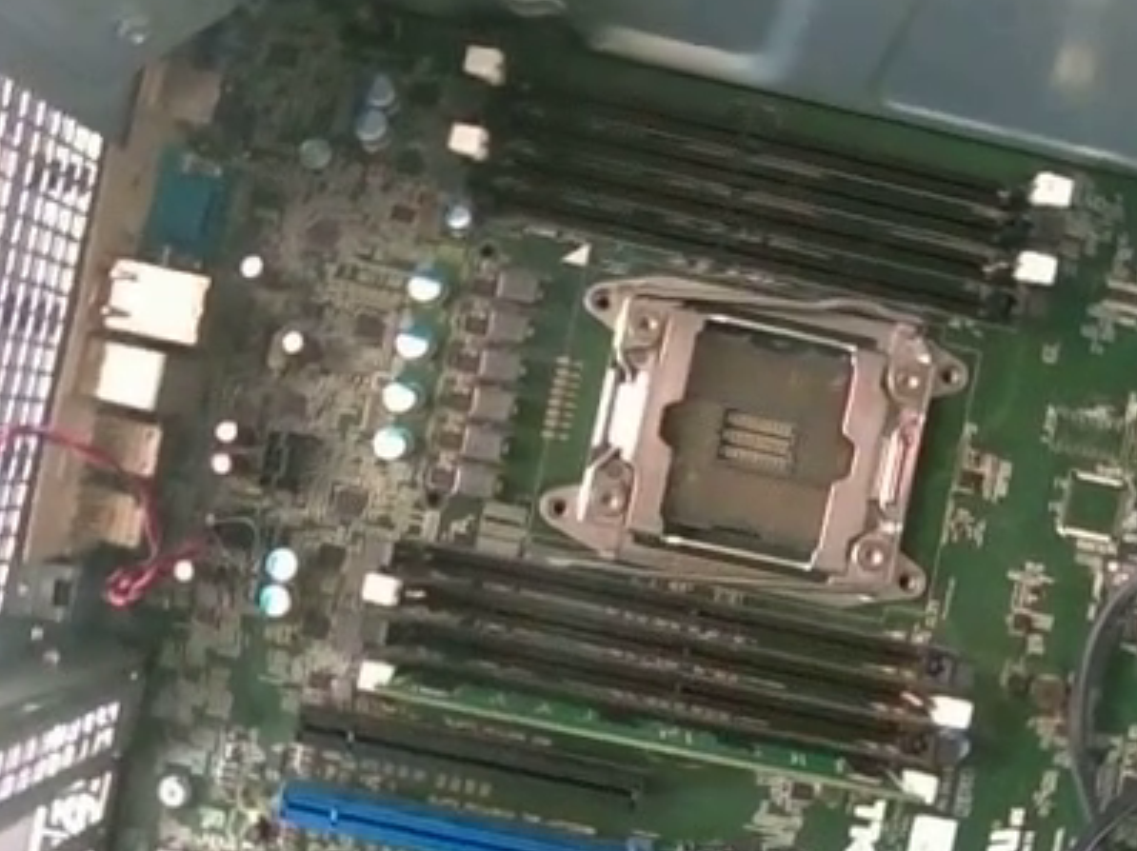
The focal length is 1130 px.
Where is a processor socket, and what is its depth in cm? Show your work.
Position in the image: (761, 415)
Edge pixels: (600, 408), (914, 472)
Apparent size = sqrt((914 - 600)^2 + (472 - 408)^2) = 320 px
True size ≈ 8.5 cm
Distance = focal length * true size / apparent size = 1130 * 8.5 / 320 = 30.0 cm
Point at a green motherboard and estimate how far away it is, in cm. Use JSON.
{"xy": [532, 358], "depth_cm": 30.0}
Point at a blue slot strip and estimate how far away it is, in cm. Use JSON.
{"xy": [404, 826], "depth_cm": 28.9}
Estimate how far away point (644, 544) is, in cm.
29.9
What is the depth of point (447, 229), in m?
0.299
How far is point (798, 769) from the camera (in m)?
0.275
